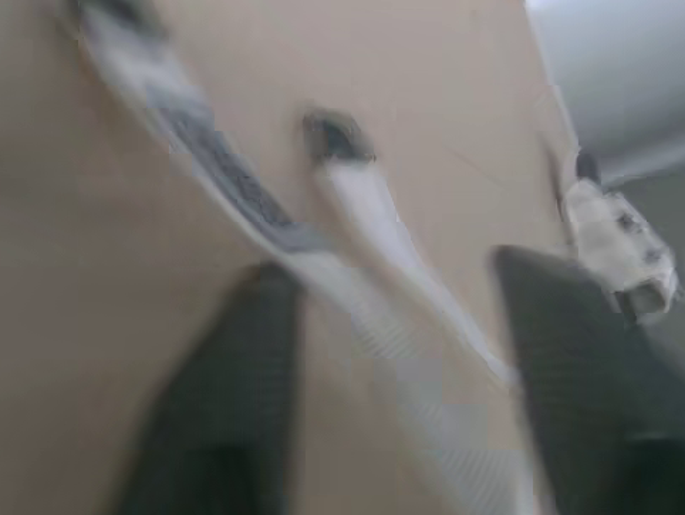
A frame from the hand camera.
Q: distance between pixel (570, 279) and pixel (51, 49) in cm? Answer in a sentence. Taking depth into account, pixel (570, 279) and pixel (51, 49) are 9.0 cm apart.
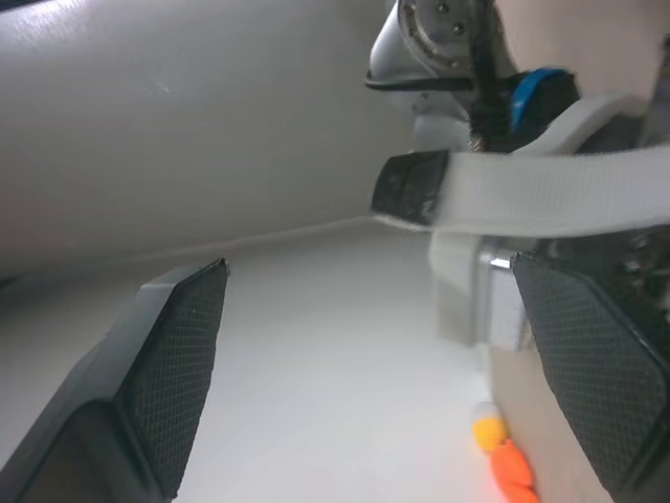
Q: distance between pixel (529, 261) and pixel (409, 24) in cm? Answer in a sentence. Taking depth into account, pixel (529, 261) and pixel (409, 24) are 17.6 cm apart.
